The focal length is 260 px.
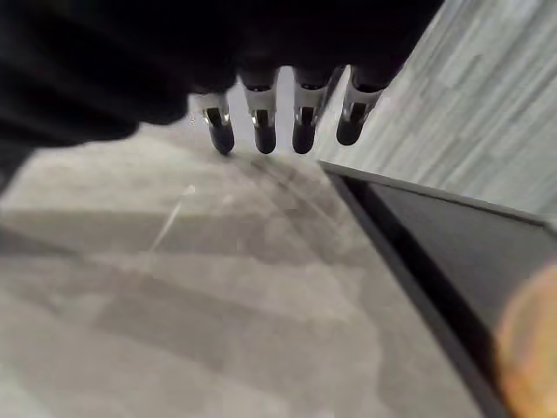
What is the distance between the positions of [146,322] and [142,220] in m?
0.053

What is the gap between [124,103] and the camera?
53mm

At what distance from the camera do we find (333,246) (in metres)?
0.174

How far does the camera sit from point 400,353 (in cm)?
12.8

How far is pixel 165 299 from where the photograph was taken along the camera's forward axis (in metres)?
0.103

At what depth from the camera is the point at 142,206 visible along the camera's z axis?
136 millimetres

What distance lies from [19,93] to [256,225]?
11.8cm

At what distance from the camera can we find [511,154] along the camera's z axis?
2.029 feet

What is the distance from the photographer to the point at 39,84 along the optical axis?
52 millimetres

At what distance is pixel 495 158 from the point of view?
2.122 ft

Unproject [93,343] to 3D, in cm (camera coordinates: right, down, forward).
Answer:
(-5.7, 4.0, 8.4)

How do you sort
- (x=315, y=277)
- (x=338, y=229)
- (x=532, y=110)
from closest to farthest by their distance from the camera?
(x=315, y=277)
(x=338, y=229)
(x=532, y=110)

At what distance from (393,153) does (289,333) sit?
3.118 ft

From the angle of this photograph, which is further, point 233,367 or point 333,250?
point 333,250

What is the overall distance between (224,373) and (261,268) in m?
0.053

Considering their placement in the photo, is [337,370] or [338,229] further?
[338,229]

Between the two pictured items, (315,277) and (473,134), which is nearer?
(315,277)

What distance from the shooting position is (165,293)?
0.346ft

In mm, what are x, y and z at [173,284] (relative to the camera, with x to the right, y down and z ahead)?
(-41, 28, 110)

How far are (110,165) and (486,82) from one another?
35.64 inches

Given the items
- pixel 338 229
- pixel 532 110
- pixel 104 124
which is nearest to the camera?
pixel 104 124

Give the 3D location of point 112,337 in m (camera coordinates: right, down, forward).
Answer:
(-0.052, 0.040, 0.087)

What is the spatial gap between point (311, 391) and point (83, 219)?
4.68 inches
